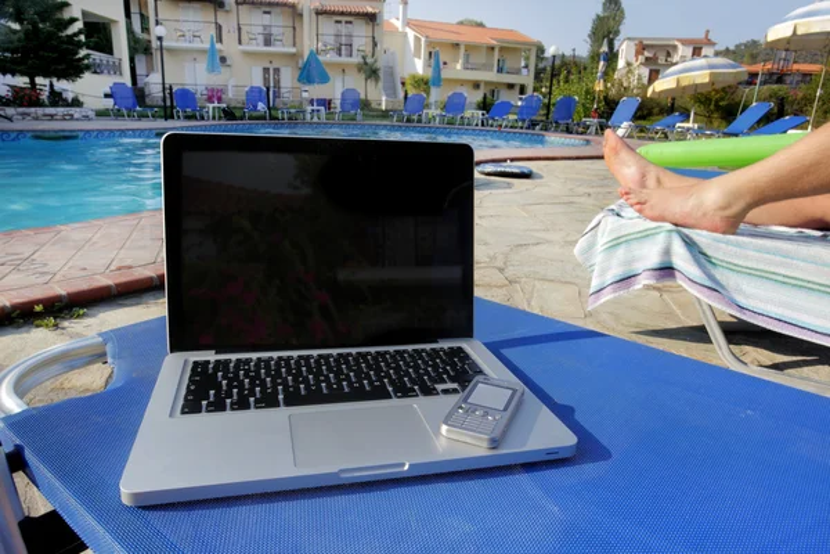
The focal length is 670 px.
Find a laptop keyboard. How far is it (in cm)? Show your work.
Pixel: (325, 380)
Edges: (187, 388), (480, 369)
Apparent span = √((480 − 187)² + (388 − 369)²) = 294 px
Real span ≈ 24.4 cm
Depth = focal length × real span / apparent span = 670 × 24.4 / 294 = 55.6 cm
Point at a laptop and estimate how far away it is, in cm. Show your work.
Pixel: (316, 320)
Edges: (274, 490), (357, 141)
Apparent span = √((357 − 274)² + (490 − 141)²) = 359 px
Real span ≈ 31.5 cm
Depth = focal length × real span / apparent span = 670 × 31.5 / 359 = 58.8 cm
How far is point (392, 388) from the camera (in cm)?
54.9
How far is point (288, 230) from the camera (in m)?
0.603
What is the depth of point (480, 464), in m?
0.487
